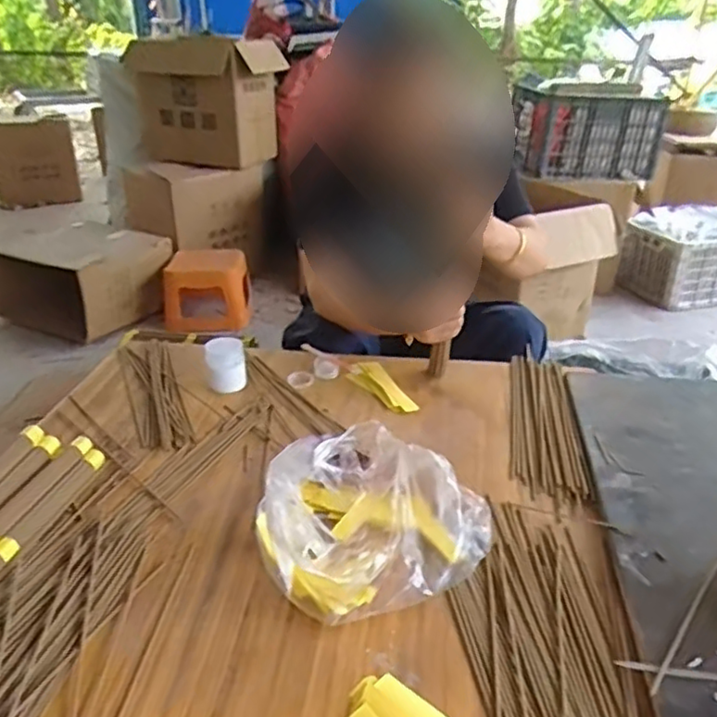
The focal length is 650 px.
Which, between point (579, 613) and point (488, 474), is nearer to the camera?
point (579, 613)

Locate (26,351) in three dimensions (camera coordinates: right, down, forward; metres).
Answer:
(-1.001, -0.020, 1.965)

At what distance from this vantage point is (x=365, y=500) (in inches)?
26.74

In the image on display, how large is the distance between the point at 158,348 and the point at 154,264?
1.09 metres

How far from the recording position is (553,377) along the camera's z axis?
95.3cm

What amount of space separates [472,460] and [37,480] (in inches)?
19.46

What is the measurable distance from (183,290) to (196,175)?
1.369 ft

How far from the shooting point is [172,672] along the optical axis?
0.54 meters

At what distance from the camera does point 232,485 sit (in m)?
0.74

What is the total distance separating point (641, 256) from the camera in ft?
7.37

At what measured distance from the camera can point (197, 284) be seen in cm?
202.8

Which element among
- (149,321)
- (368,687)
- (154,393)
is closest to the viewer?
(368,687)

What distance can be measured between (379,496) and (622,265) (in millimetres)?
1936

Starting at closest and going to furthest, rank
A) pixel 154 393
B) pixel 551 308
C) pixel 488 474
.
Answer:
1. pixel 488 474
2. pixel 154 393
3. pixel 551 308

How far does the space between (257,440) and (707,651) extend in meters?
0.53

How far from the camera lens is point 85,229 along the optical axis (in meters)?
2.23

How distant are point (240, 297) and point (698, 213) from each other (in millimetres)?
1649

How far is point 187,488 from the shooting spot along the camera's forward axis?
0.74m

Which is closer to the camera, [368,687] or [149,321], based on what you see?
[368,687]

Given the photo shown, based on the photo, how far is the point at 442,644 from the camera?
21.91 inches

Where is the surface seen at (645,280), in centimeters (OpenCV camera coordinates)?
(99.7, -27.1, 223.6)

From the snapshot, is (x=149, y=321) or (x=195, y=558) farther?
(x=149, y=321)

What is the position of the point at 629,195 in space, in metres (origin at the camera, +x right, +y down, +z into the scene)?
(0.925, -0.554, 2.203)
